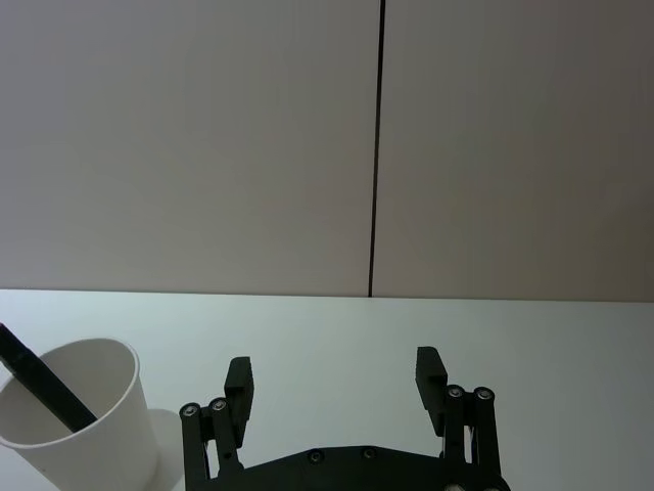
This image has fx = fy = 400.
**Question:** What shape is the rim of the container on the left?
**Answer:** The rim is round, appearing as an oval from this angle.

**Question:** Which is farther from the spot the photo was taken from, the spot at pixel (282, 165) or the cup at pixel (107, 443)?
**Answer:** the spot at pixel (282, 165)

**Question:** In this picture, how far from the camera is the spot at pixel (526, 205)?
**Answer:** roughly 50.3cm

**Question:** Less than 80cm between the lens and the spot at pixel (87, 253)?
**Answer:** yes

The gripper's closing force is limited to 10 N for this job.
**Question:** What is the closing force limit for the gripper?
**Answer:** 10 N

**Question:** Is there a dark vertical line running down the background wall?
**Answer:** Yes, a thin dark line runs down the background wall.

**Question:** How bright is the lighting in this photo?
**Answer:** Fairly dim and soft

